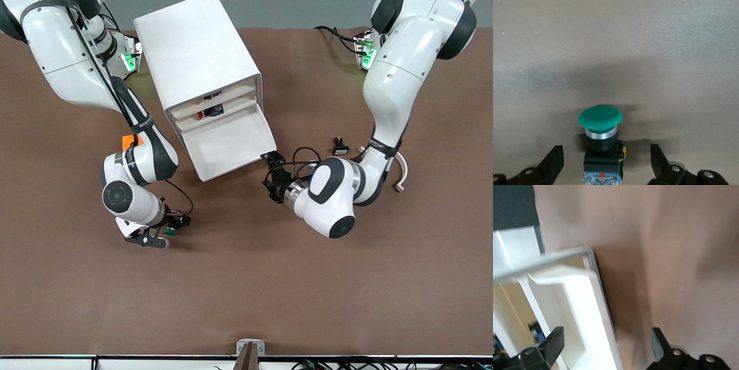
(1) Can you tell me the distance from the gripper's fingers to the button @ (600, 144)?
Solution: Close to 3.9 cm.
